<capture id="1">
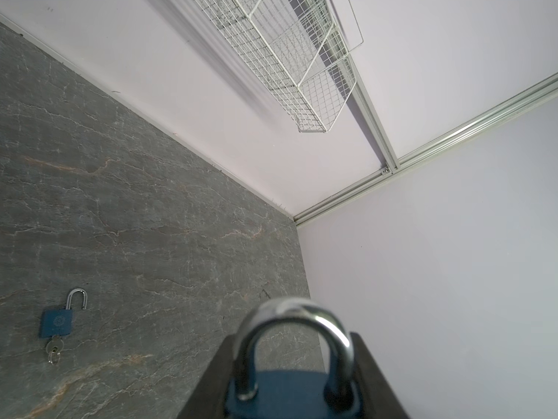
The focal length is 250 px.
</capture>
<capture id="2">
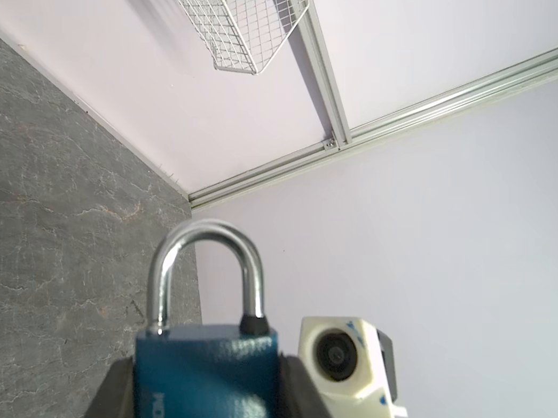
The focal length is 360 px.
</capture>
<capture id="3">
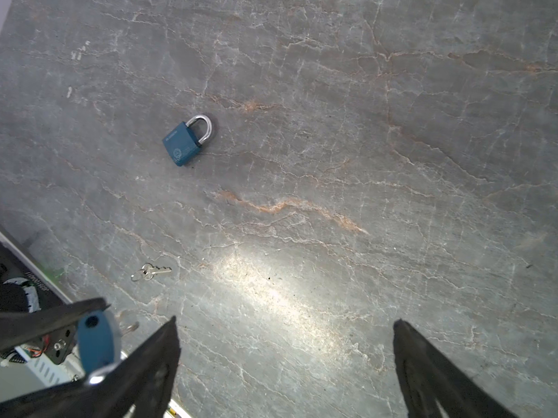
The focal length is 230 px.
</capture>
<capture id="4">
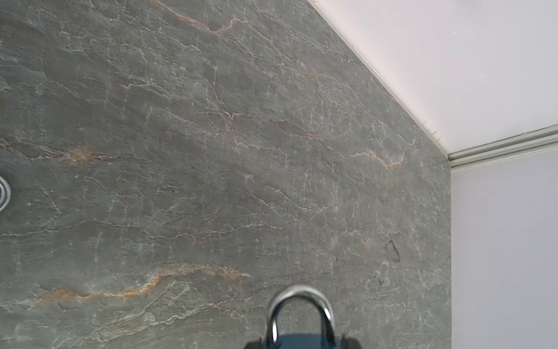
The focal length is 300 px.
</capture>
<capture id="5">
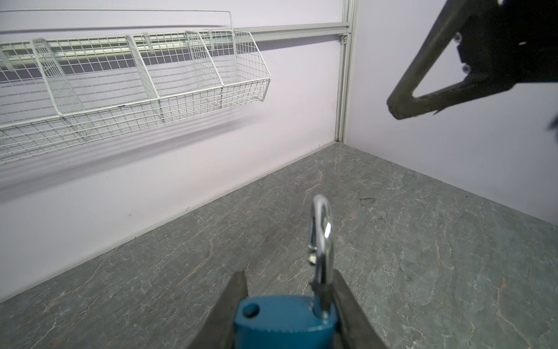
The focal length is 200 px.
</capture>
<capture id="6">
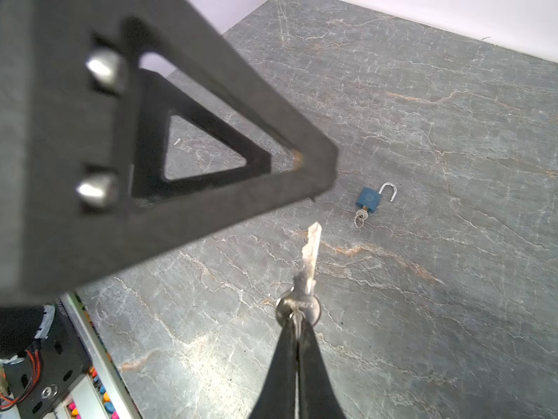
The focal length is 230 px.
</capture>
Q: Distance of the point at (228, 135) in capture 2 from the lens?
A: 76.7 centimeters
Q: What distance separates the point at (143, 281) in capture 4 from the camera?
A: 25.9 centimeters
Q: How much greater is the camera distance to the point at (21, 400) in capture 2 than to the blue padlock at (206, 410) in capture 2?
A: 24.5 centimeters
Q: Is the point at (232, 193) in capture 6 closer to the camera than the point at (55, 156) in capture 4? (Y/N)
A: Y
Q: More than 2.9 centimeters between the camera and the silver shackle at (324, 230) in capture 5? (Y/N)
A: Y
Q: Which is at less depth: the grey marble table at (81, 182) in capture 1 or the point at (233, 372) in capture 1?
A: the point at (233, 372) in capture 1
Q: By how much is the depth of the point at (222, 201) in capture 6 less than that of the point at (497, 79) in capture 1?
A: 55.2 centimeters
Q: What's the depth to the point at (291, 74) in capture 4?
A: 42.7 centimeters
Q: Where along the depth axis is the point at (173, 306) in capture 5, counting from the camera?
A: 34.9 centimeters
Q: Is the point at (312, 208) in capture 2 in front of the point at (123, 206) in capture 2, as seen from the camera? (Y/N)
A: N
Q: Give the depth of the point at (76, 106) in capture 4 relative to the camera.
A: 25.8 centimeters
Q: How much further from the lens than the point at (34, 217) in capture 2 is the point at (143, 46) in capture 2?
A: 13.6 centimeters
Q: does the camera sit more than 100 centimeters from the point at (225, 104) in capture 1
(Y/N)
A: N
